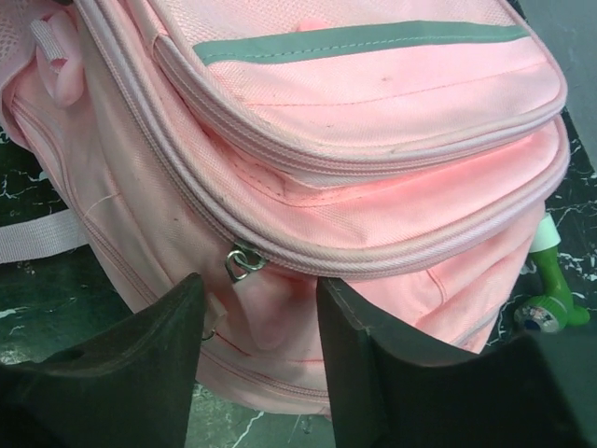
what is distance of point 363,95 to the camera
The camera is 15.6 centimeters from point 363,95.
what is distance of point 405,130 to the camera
The camera is 15.6 centimeters from point 405,130.
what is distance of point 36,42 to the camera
The camera is 16.7 centimeters from point 36,42.
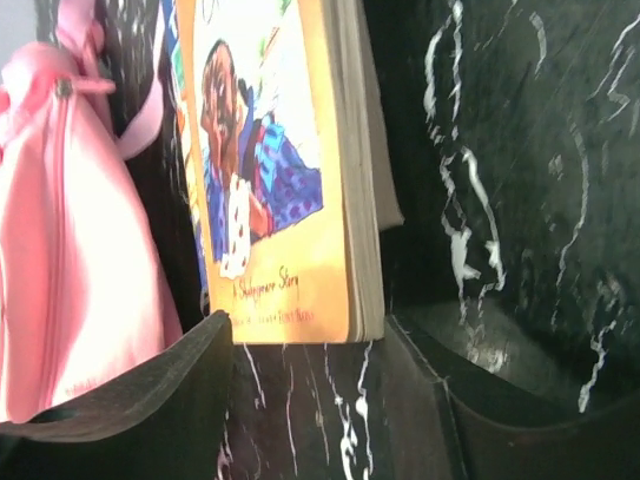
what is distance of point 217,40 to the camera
The camera is 21.5 centimeters from point 217,40.
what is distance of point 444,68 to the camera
The camera is 16.7 centimeters from point 444,68.
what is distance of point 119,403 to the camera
The camera is 7.8 centimeters from point 119,403.
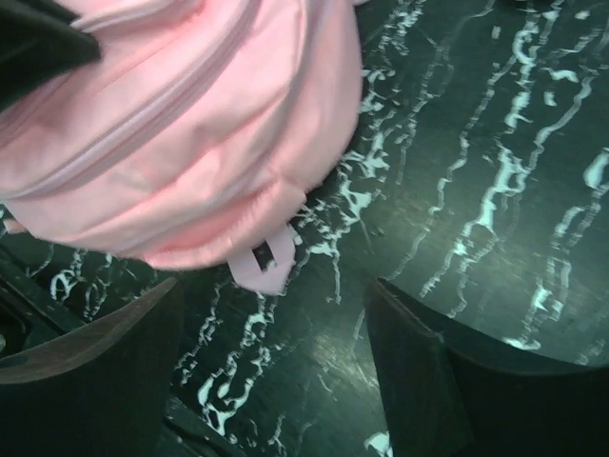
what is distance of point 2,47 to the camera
The camera is 18.7 centimeters from point 2,47.
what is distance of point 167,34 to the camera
The camera is 22.8 centimeters from point 167,34.
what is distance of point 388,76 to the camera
The camera is 35.9 centimeters from point 388,76.
